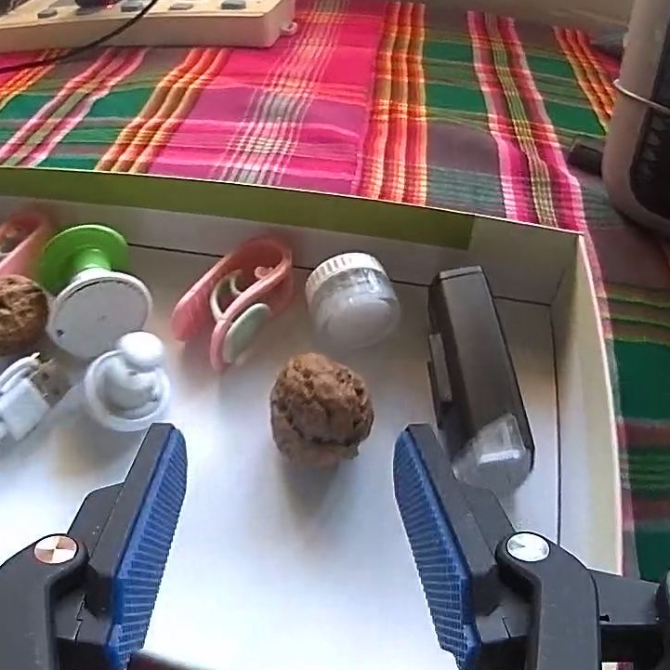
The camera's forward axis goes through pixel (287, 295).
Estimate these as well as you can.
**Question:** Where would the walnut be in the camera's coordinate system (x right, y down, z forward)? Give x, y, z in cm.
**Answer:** (1.0, 2.8, 14.1)

